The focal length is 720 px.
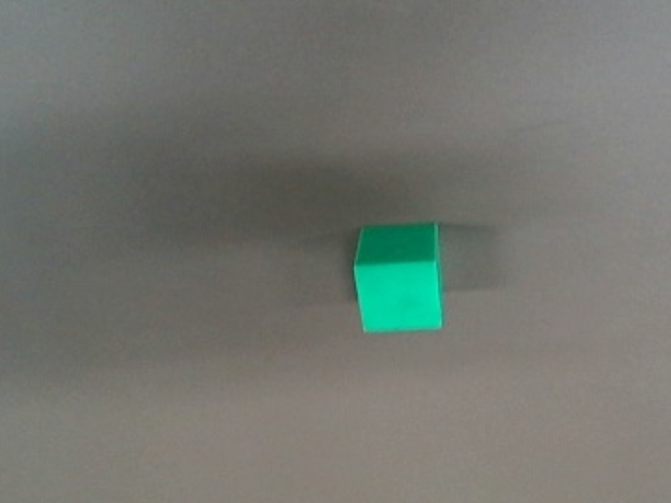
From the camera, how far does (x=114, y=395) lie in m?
0.413

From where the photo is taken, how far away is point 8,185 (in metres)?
0.351

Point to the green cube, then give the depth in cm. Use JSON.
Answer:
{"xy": [399, 278], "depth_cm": 31.0}

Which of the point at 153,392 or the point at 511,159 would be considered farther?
the point at 153,392

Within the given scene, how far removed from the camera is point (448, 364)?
0.370 meters

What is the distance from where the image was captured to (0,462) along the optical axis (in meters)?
0.456

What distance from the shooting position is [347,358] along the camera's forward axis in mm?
378

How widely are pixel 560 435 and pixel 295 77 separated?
0.780ft

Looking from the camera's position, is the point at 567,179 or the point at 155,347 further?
the point at 155,347

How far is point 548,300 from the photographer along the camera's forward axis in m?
0.341

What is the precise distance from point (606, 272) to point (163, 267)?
0.700 ft

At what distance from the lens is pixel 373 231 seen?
0.333 metres

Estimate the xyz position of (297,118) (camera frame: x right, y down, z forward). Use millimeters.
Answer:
(-15, -57, 312)

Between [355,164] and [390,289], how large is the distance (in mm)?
57

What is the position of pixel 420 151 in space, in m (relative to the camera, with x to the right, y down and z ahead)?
(0.037, -0.043, 0.311)

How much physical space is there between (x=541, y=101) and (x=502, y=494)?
24.2 centimetres

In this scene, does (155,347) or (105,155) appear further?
(155,347)

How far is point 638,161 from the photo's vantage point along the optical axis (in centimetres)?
29.8
